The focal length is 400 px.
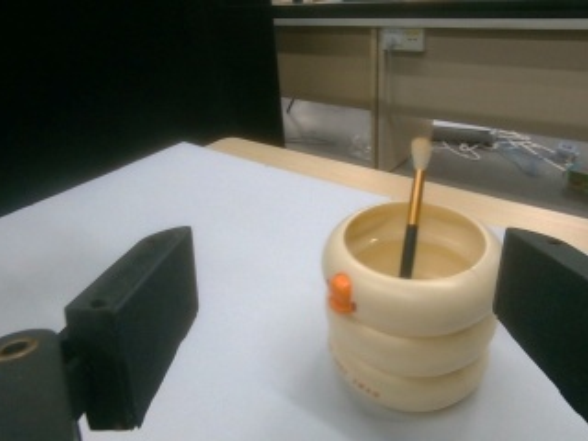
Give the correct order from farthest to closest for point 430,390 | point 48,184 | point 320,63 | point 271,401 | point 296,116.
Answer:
point 296,116
point 320,63
point 48,184
point 271,401
point 430,390

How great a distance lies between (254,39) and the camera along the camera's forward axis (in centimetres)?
137.4

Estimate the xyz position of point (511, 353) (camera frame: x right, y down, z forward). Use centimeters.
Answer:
(15.0, 9.2, 26.8)

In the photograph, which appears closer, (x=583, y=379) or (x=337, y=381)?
(x=583, y=379)

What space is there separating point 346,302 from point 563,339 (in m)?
0.136

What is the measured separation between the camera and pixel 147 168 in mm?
589

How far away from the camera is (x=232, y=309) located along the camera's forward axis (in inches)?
13.03

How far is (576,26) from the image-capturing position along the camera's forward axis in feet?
3.933

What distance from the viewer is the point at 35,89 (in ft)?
3.694

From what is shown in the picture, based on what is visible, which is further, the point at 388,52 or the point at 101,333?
the point at 388,52

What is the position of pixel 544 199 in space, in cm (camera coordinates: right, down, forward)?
(106.3, -9.0, 164.6)

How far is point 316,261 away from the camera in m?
0.375

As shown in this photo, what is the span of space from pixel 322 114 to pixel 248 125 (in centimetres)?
127.0

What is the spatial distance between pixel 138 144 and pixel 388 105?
1039 millimetres

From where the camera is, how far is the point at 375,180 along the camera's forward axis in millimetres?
538

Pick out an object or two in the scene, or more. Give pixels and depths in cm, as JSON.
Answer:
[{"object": "brush", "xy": [414, 208], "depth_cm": 25.2}, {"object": "cup", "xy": [412, 311], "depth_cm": 19.3}]

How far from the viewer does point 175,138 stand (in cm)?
149.8

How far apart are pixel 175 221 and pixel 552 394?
38.2cm
